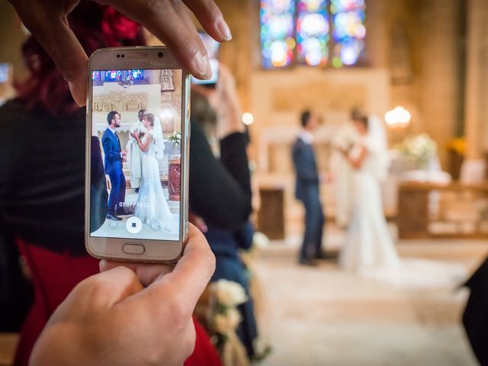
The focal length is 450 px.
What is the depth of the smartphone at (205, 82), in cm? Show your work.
Edge pixels: (192, 84), (218, 60)
True span across the line of sight ≈ 6.3 cm
Apparent span = √((218 - 192)² + (84 - 60)²) = 35 px
Distance = focal length · true span / apparent span = 450 · 6.3 / 35 = 81.0 cm
